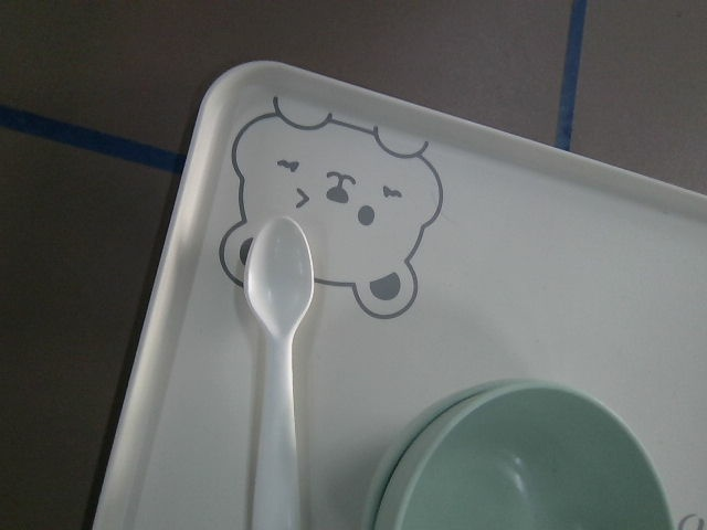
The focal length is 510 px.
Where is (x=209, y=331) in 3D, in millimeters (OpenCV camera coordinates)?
(-68, 30, 243)

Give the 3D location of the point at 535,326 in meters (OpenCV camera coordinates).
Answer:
(0.099, 0.032, 0.282)

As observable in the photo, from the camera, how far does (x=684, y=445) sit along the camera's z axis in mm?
292

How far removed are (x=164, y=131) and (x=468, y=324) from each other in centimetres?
18.4

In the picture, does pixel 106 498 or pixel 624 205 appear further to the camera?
pixel 624 205

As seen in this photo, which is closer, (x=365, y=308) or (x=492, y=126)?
(x=365, y=308)

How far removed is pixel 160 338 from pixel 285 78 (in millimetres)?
143

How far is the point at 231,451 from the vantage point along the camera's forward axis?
0.780 ft

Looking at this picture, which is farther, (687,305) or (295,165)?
(687,305)

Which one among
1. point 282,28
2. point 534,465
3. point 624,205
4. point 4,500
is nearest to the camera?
point 4,500

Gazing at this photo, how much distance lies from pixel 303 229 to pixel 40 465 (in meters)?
0.157

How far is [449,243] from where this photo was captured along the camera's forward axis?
27.7cm

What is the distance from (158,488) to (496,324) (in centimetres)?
18.4

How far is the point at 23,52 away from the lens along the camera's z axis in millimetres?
244

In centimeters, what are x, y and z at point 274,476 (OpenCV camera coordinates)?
(-3.6, 9.5, 23.3)

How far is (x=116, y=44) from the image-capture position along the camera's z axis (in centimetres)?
25.4

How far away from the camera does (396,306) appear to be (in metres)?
0.266

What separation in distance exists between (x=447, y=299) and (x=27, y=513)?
216 millimetres

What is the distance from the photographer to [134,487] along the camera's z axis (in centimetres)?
22.5

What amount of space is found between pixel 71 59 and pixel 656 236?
0.335 metres

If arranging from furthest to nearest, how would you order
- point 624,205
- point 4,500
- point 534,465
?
point 624,205
point 534,465
point 4,500

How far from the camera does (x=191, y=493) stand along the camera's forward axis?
231 millimetres

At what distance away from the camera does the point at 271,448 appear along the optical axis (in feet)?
0.771
